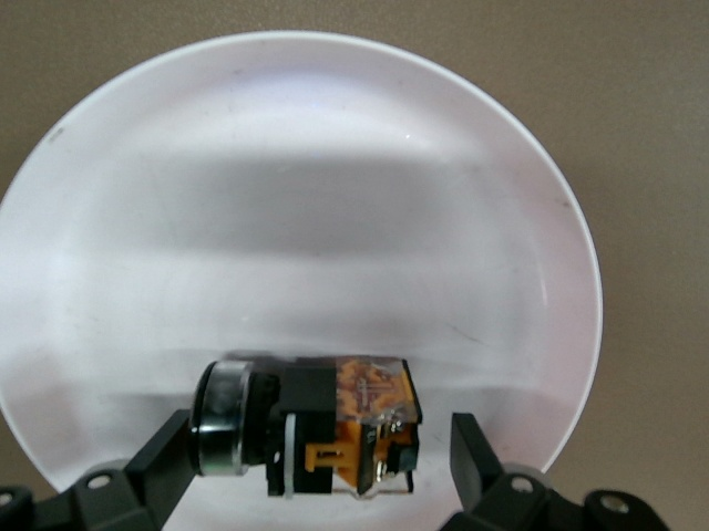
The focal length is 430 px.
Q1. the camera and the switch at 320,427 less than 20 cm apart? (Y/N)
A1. Y

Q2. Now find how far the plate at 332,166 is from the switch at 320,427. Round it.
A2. 7 cm

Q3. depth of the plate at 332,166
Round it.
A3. 13 cm

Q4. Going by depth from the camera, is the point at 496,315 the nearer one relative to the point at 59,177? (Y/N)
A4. N

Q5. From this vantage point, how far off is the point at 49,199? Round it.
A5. 12 cm

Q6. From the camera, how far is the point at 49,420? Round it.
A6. 14 cm

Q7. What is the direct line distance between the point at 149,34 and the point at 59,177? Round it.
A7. 5 cm

